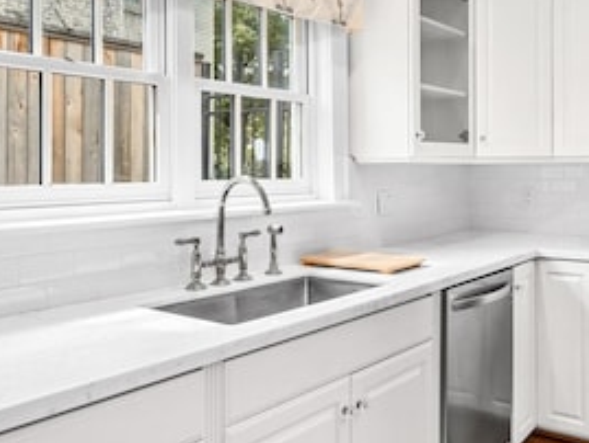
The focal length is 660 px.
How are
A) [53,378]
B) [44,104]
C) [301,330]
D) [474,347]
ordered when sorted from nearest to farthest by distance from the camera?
[53,378] < [301,330] < [44,104] < [474,347]

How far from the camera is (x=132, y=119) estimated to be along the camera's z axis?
7.49ft

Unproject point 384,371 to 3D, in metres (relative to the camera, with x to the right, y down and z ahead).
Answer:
(0.29, 0.46, 2.07)

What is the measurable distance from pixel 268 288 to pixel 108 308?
23.4 inches

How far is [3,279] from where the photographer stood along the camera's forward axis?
6.06 feet

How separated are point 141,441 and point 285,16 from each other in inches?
72.0

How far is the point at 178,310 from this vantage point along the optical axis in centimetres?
203

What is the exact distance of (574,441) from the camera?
302cm

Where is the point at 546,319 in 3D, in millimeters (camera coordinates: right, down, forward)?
(1175, 450, 2976)

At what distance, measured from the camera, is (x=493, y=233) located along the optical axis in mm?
3713

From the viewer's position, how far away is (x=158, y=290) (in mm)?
2185

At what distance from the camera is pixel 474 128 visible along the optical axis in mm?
3152

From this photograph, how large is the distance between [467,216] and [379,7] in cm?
154

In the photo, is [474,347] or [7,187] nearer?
[7,187]

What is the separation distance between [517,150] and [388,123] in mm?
831

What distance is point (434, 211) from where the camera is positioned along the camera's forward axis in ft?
11.7

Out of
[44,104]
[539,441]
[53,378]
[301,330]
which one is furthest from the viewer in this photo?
[539,441]

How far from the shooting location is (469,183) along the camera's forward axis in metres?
3.87

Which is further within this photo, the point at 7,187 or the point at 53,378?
the point at 7,187

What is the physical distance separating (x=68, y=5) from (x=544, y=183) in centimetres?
263

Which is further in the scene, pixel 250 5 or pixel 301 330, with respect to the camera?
pixel 250 5

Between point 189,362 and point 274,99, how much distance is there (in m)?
1.51

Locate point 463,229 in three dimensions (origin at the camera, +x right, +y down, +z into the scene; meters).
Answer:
(1.01, 0.04, 3.83)
